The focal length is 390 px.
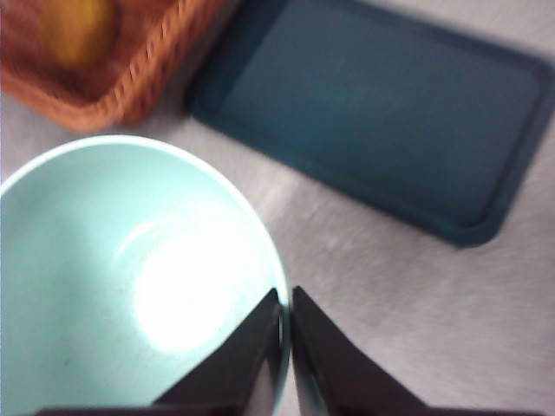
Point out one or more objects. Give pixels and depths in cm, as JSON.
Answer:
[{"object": "mint-green bowl", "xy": [112, 278], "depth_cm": 17.8}]

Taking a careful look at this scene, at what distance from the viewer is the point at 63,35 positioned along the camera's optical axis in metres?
0.33

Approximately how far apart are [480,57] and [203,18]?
0.23 m

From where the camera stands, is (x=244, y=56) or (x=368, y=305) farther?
(x=244, y=56)

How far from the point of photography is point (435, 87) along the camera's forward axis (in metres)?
0.30

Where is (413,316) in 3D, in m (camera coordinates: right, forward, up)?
(0.087, 0.265, -0.074)

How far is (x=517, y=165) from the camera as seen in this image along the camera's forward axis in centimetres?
27.6

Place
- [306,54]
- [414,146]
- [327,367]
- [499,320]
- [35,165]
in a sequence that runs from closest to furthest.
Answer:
[327,367]
[35,165]
[499,320]
[414,146]
[306,54]

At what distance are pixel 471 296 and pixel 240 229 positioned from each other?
0.18 meters

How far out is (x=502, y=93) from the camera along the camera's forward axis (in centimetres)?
29.3

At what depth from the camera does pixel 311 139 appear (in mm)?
309

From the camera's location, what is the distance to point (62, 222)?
16.3cm

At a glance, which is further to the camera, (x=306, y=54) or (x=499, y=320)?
(x=306, y=54)

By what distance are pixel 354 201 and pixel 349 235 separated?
0.086 feet

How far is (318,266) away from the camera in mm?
285

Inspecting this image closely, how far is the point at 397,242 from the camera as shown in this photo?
28.0 cm

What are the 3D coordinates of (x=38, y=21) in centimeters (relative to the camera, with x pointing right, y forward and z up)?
(-23.6, 37.5, 17.9)

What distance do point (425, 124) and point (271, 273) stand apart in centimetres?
21.8
